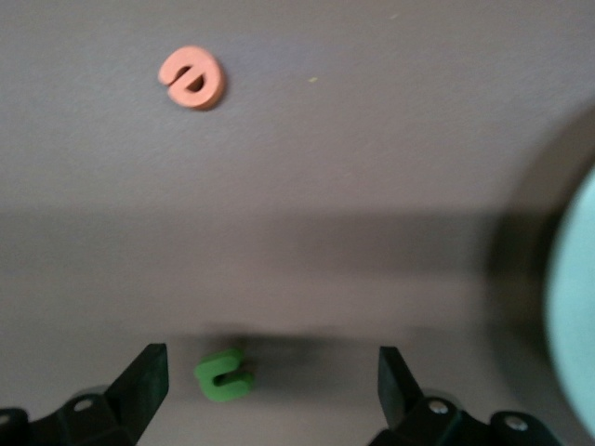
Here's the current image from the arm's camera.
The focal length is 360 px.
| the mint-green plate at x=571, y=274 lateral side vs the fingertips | Right. |
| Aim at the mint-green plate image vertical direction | Up. |
